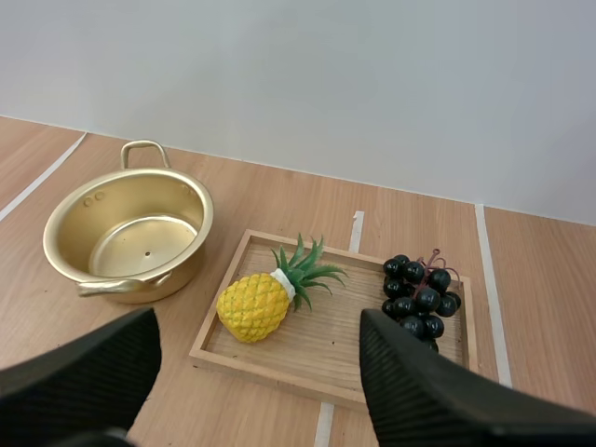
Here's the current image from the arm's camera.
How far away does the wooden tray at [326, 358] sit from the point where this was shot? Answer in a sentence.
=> The distance from the camera to the wooden tray at [326, 358] is 13.7 inches.
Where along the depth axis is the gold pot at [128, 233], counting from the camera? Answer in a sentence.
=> The gold pot at [128, 233] sits 17.2 inches from the camera.
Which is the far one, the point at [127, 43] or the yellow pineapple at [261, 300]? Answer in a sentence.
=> Comparing the point at [127, 43] with the yellow pineapple at [261, 300], the object at greater depth is the point at [127, 43].
